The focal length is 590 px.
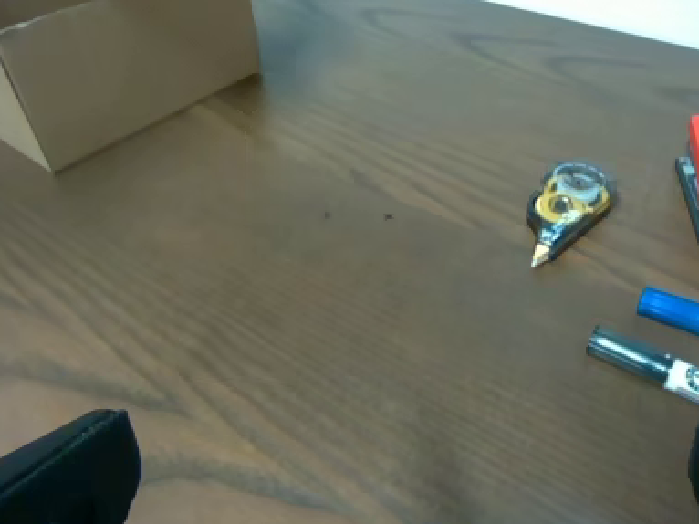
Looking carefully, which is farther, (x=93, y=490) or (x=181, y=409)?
(x=181, y=409)

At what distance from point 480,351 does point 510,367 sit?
0.64 inches

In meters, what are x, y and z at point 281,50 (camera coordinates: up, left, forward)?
(0.197, 0.061, 0.549)

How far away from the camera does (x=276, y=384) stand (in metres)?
0.285

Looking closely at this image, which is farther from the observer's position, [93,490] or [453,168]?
[453,168]

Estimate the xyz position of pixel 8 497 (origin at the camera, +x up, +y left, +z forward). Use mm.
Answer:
(-27, 39, 73)

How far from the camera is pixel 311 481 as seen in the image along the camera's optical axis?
0.250m

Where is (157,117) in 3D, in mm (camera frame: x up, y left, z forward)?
(110, 144, 459)

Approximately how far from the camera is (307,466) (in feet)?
0.834

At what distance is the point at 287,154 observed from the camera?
1.383 feet

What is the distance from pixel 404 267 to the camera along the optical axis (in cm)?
33.5

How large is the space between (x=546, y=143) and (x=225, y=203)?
231 millimetres

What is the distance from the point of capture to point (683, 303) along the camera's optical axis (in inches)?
11.21

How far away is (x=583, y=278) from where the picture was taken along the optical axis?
321 mm

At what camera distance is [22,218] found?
384 mm

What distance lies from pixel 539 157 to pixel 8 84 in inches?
13.47

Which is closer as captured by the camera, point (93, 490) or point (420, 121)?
point (93, 490)

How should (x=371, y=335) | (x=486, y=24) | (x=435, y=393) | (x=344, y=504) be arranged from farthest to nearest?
1. (x=486, y=24)
2. (x=371, y=335)
3. (x=435, y=393)
4. (x=344, y=504)

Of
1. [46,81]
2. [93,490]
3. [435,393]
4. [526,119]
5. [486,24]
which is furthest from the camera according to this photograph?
[486,24]

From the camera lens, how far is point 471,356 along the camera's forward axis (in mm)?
288

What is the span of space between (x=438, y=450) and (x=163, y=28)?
34.2cm

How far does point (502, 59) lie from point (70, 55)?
34.6cm

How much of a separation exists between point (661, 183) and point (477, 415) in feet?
0.741
